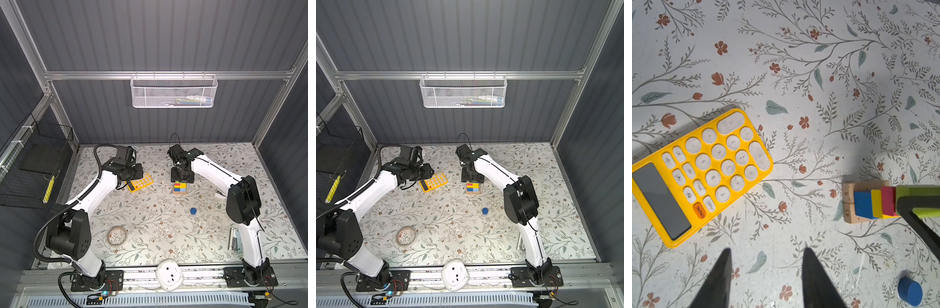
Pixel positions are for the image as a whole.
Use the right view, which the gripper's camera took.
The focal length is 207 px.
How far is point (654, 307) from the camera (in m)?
0.20
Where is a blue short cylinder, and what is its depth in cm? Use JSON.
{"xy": [910, 291], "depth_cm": 29.1}
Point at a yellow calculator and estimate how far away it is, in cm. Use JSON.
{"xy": [698, 174], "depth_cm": 22.0}
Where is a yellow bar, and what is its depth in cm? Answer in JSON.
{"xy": [876, 204], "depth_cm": 24.5}
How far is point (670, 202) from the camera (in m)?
0.21
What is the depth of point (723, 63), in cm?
26.2
